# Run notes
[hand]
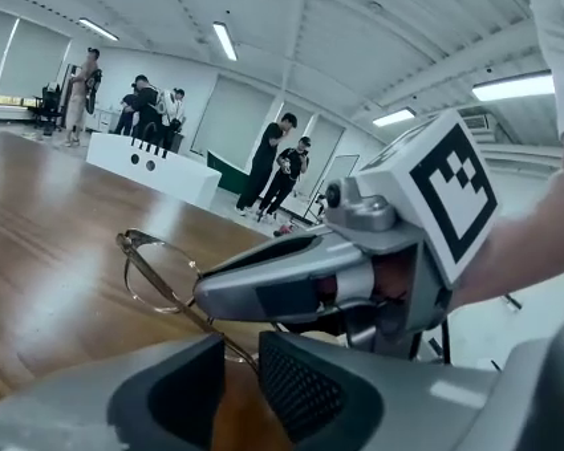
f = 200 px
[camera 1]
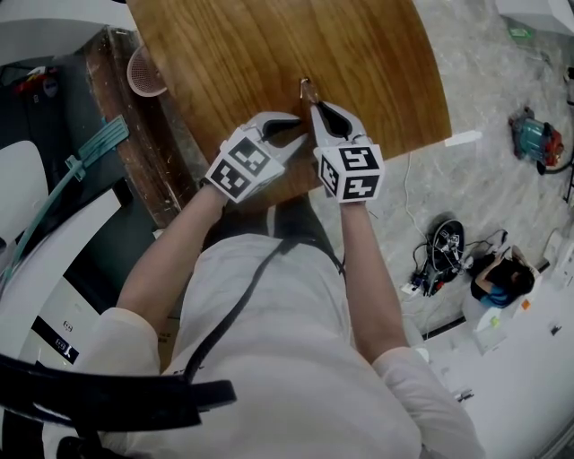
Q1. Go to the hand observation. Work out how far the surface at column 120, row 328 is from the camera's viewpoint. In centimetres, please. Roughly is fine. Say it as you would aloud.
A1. Eleven centimetres

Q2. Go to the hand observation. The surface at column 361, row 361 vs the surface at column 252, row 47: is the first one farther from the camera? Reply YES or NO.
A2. NO

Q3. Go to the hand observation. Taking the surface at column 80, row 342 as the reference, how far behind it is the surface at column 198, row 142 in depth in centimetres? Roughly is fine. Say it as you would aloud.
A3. Three hundred ninety-three centimetres

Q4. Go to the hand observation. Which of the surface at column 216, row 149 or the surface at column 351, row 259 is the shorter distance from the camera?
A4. The surface at column 351, row 259

